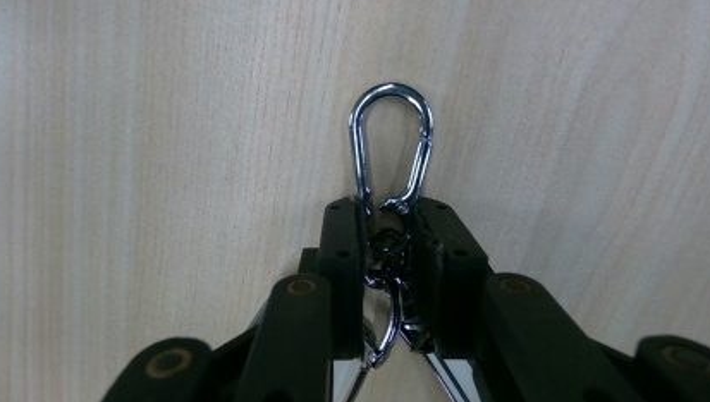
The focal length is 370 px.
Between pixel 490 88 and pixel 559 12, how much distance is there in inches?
0.95

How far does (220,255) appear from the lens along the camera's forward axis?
11.2 cm

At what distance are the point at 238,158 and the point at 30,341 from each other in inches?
3.77

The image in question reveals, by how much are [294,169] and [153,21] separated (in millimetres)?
52

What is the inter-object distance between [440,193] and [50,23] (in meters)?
0.112

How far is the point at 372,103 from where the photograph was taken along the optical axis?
100mm

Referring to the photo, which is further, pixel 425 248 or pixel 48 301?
pixel 48 301

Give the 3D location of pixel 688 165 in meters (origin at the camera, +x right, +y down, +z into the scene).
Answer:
(0.093, -0.010, 0.103)

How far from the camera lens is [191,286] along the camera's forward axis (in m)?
0.116

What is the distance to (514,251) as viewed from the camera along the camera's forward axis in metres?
0.110

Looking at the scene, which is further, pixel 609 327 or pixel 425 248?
pixel 609 327

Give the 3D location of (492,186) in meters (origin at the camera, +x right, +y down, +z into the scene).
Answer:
(0.039, -0.004, 0.105)

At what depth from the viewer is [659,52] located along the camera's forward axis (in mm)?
95

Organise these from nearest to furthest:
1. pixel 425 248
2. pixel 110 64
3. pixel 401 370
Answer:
pixel 425 248 < pixel 110 64 < pixel 401 370

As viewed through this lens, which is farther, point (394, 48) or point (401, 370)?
point (401, 370)

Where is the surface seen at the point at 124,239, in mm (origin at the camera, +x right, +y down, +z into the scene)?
(-69, 12, 112)

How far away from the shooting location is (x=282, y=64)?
9.7cm

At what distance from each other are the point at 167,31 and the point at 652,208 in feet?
0.465

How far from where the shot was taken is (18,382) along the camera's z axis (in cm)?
12.7

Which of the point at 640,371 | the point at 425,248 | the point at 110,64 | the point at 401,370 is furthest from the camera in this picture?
the point at 401,370

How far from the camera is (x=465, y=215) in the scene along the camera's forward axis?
0.108 meters

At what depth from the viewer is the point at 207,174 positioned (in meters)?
0.106

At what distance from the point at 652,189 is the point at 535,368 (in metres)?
0.085
